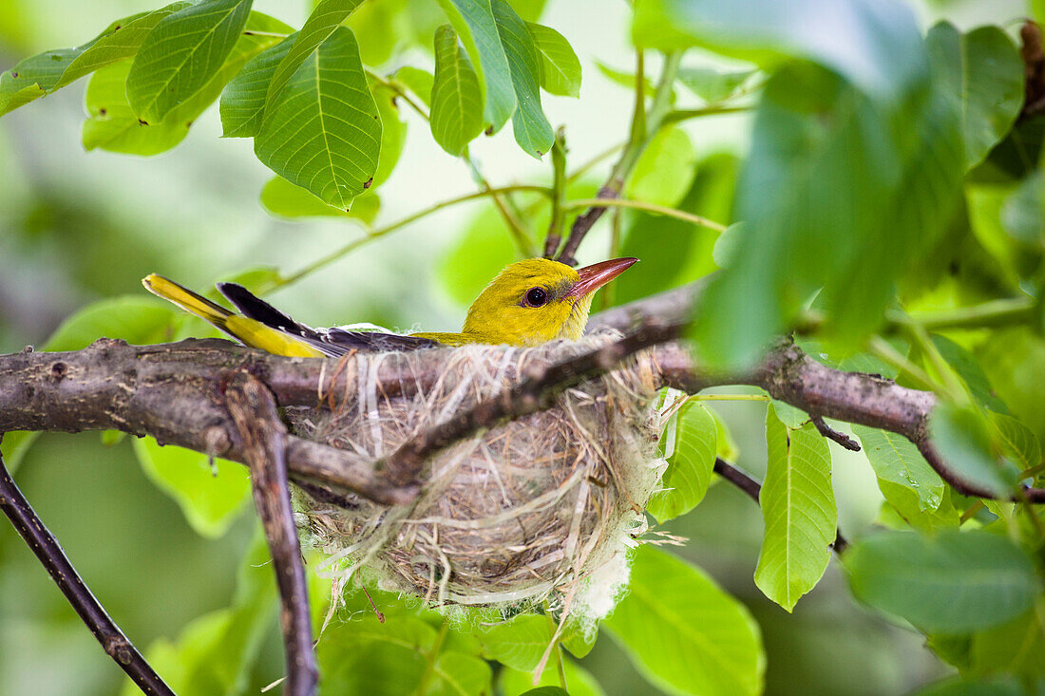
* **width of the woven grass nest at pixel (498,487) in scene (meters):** 0.146
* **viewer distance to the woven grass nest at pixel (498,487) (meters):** 0.409
